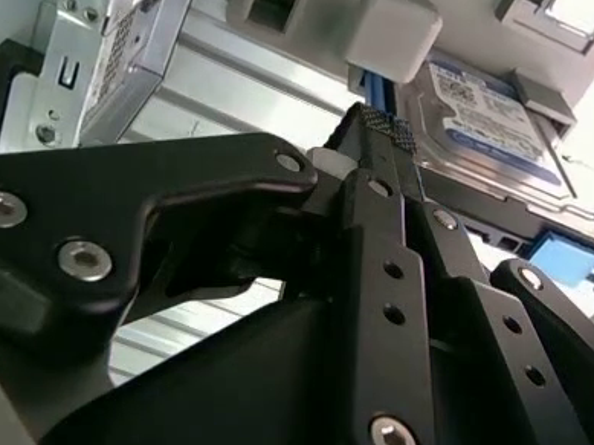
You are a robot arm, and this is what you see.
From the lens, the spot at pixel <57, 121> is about 211 millimetres away.
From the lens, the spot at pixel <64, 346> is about 72 millimetres away.
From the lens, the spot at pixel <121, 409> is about 64 millimetres away.
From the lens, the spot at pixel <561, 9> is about 315 millimetres away.
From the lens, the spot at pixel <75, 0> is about 184 millimetres away.
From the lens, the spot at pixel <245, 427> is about 68 millimetres away.
